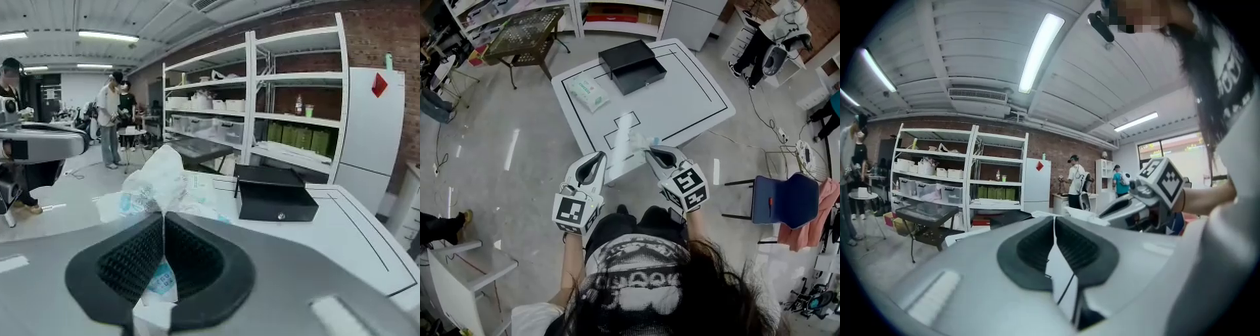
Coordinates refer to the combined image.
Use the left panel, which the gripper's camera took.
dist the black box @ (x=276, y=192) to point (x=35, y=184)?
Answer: 0.70 meters
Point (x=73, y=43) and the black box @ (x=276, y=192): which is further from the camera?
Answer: point (x=73, y=43)
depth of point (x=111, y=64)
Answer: 3.68 meters
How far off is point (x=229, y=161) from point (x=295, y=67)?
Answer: 1.63 meters
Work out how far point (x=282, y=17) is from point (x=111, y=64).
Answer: 5.09 meters
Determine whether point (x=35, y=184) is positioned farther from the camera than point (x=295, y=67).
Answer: no
